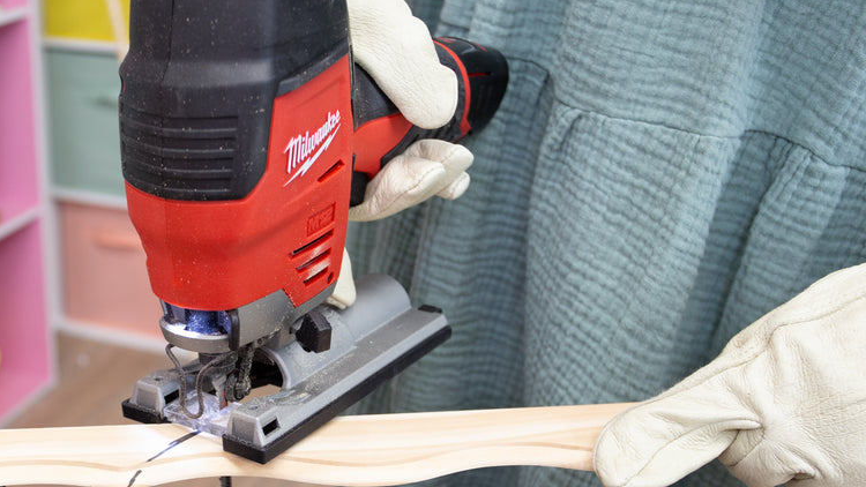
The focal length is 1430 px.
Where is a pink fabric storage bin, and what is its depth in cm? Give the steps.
Location: (106, 270)
Edge pixels: (74, 202), (134, 334)
Size in pixels = sqrt((134 - 74)^2 + (334 - 202)^2) = 145 px
True size: about 23.8 cm
Distance = focal length * true size / size in pixels = 1430 * 23.8 / 145 = 234.7 cm
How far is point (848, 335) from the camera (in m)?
0.860
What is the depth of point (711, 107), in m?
0.905
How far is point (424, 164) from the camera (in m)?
0.934
